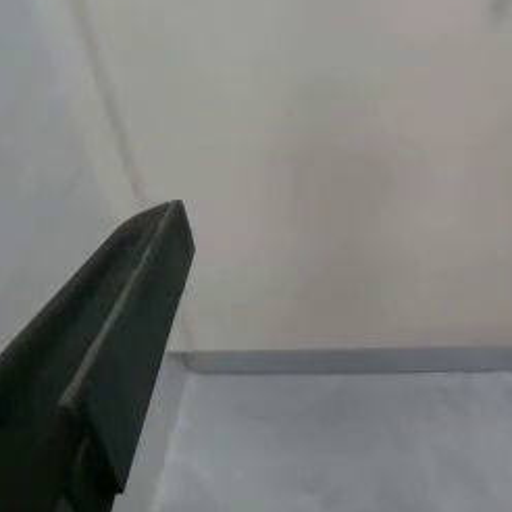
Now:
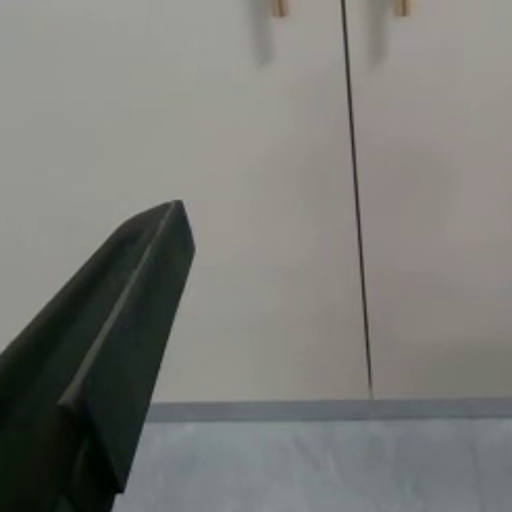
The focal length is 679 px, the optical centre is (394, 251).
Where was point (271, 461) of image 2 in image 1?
[420, 407]
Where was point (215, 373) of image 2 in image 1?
[386, 319]
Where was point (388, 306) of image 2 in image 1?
out of view
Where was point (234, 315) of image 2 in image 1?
[418, 261]
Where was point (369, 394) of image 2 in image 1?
out of view
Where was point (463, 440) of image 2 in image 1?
out of view
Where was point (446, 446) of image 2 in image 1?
out of view
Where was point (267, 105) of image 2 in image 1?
[496, 58]
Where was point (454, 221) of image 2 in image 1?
out of view
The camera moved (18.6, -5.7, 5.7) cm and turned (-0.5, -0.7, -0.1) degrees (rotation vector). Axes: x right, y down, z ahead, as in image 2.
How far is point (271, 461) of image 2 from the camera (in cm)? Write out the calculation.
Match in image 1: (420, 407)
Lens distortion: small
Without the rotation = (420, 407) rotated by (0.5, 0.7, 0.1) degrees = (428, 401)
Shift in x = 428 - 271 = 157 px
Pixels from centre = 428 - 394 = 34 px
Depth = (focal length * move right - pixels from centre * move ahead) / shift = (679 * 18.6 - 34 * 5.7) / 157 = (12629.4 - 193.8) / 157 = 12435.6 / 157 = 79.2 cm
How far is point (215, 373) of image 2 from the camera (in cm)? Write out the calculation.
Match in image 1: (386, 319)
Lens distortion: small
Without the rotation = (386, 319) rotated by (0.5, 0.7, 0.1) degrees = (394, 313)
Shift in x = 394 - 215 = 179 px
Pixels from centre = 394 - 394 = 0 px
Depth = (focal length * move right - pixels from centre * move ahead) / shift = (679 * 18.6 - 0 * 5.7) / 179 = (12629.4 - 0) / 179 = 12629.4 / 179 = 70.6 cm
